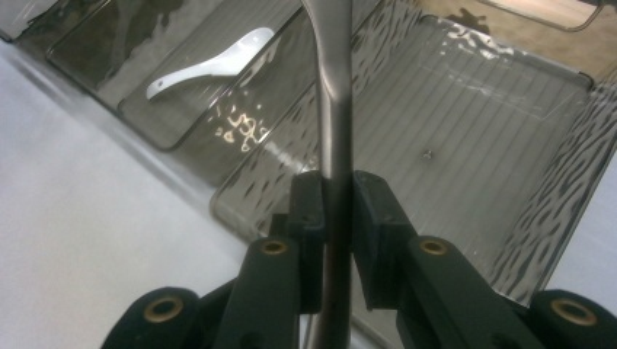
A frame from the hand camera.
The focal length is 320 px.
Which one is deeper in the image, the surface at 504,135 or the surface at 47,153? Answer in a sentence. The more distant is the surface at 47,153.
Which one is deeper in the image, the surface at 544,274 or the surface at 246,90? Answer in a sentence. The more distant is the surface at 246,90.
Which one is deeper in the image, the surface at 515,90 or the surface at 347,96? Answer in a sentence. The more distant is the surface at 515,90.
